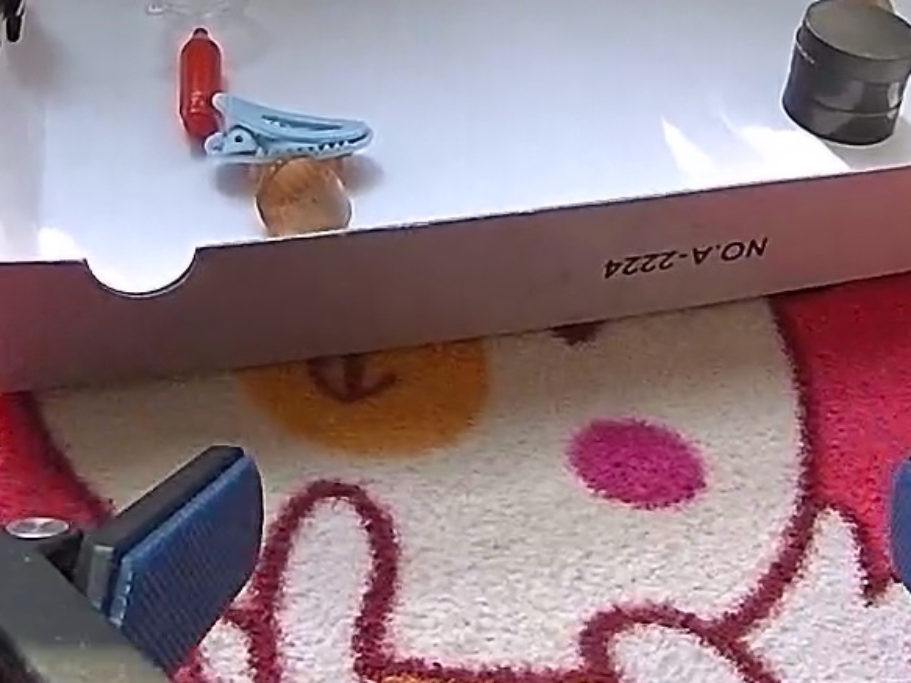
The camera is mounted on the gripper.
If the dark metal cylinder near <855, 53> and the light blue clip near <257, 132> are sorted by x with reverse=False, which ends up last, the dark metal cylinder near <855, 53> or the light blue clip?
the dark metal cylinder
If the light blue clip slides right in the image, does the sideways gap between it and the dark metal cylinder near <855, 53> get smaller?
yes
